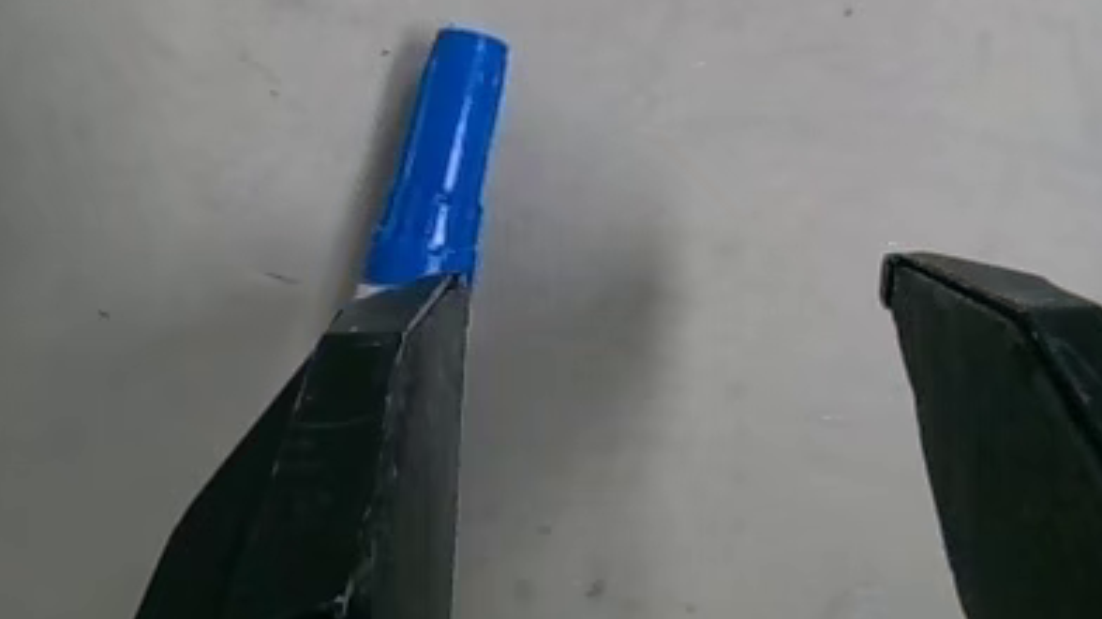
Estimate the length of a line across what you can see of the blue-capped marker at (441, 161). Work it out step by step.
Actual size ≈ 1.1 cm
Opposite edges: (397, 153), (488, 171)
Size in the image = √((488 − 397)² + (171 − 153)²) = 93 px
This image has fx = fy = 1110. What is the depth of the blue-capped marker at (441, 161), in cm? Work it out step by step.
Distance from the camera = focal length × actual size / size in the image = 1110 × 1.1 / 93 = 13.1 cm
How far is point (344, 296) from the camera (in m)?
0.14
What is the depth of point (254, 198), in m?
0.14
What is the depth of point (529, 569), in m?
0.13
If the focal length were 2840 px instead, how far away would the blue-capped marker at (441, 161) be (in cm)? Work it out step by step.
Distance from the camera = focal length × actual size / size in the image = 2840 × 1.1 / 93 = 33.6 cm
